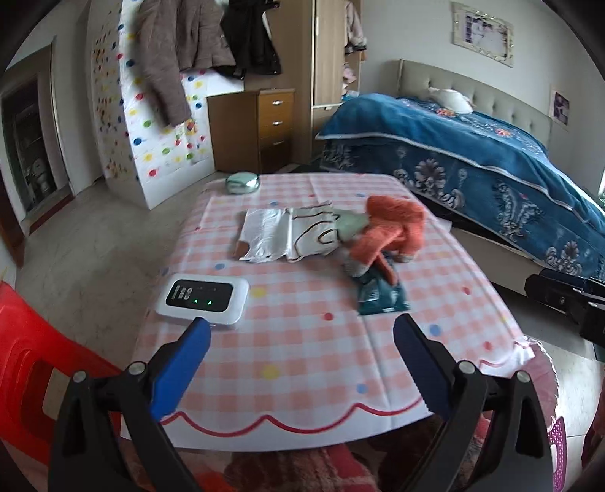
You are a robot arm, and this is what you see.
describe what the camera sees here A gripper is over a table with a checked cloth holding a white electronic device, wrappers and an orange fabric item, with a bed, hanging jackets and a wooden cabinet in the room behind.
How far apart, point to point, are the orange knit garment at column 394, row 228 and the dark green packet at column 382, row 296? 81 millimeters.
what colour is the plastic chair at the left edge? The chair is red.
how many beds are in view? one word One
